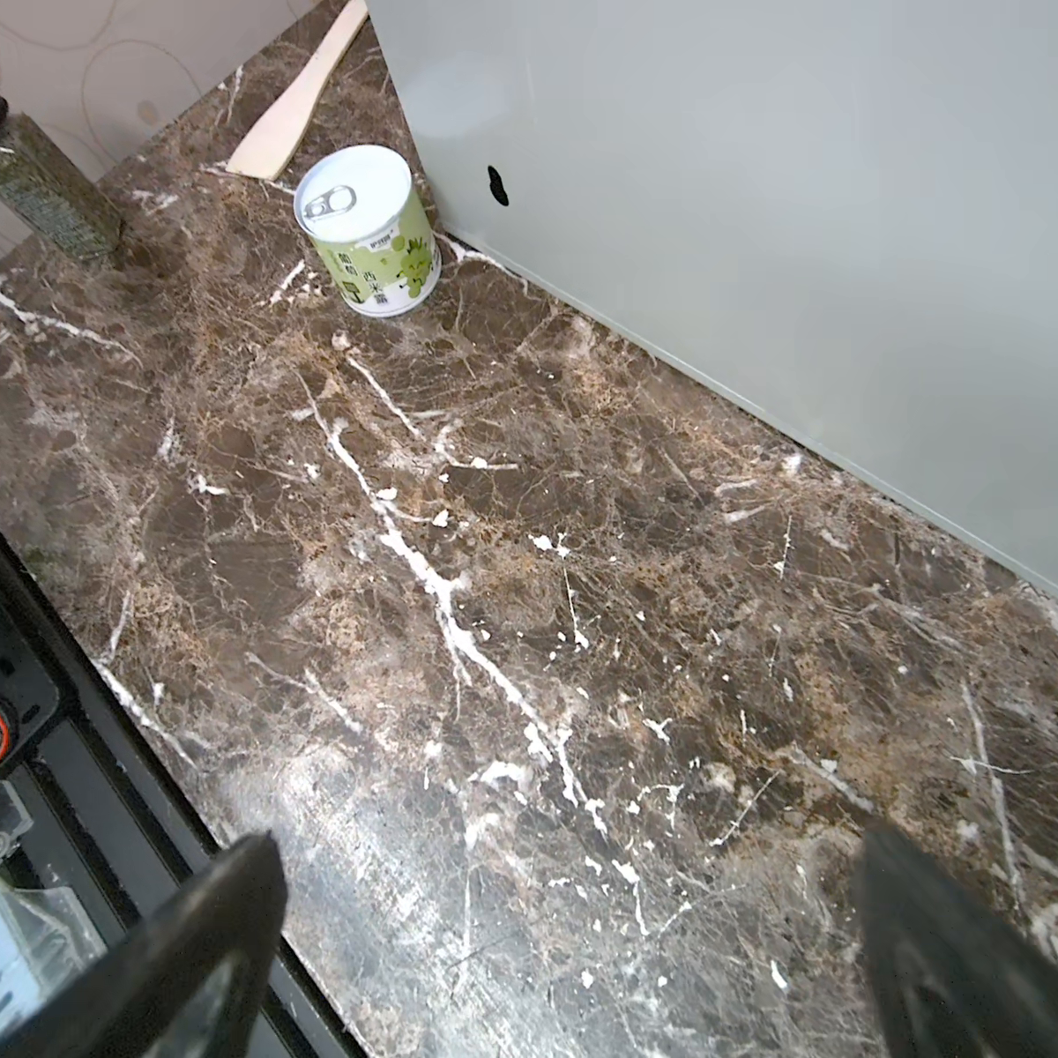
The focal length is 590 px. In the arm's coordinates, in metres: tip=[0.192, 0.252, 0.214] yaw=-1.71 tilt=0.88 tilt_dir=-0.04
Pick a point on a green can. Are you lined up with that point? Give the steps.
Green can: pixel (360, 211)
Where the gripper would land if lowered straight down: (613, 815)
Gap right in the image ≈ -0.141 m
Gap up in the image ≈ 0.314 m
Image right, in the arm's axes = (cos(yaw), sin(yaw)) = (cos(-1.71), sin(-1.71)) = (-0.139, -0.990)
Image up, in the arm's axes = (-sin(yaw), cos(yaw)) = (0.990, -0.139)
Move = gap right × image right + gap up × image up = -0.141 × (-0.139, -0.990) + 0.314 × (0.990, -0.139) = (0.330, 0.096) m
Target = tip + move = (0.192, 0.252) + (0.330, 0.096) = (0.522, 0.348) m
Distance to move = √(0.330² + 0.096²) = 0.344 m
Lined up (within 0.02 m)? 0.344 ≥ 0.02, so no
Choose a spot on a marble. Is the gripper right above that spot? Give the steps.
Marble: pixel (501, 629)
Where the gripper would land if lowered straight down: (613, 815)
Gap right in the image ≈ -0.057 m
Gap up in the image ≈ 0.085 m
Image right, in the arm's axes = (cos(yaw), sin(yaw)) = (cos(-1.71), sin(-1.71)) = (-0.139, -0.990)
Image up, in the arm's axes = (-sin(yaw), cos(yaw)) = (0.990, -0.139)
Move = gap right × image right + gap up × image up = -0.057 × (-0.139, -0.990) + 0.085 × (0.990, -0.139) = (0.092, 0.045) m
Target = tip + move = (0.192, 0.252) + (0.092, 0.045) = (0.284, 0.297) m
Distance to move = √(0.092² + 0.045²) = 0.102 m
Lined up (within 0.02 m)? 0.102 ≥ 0.02, so no
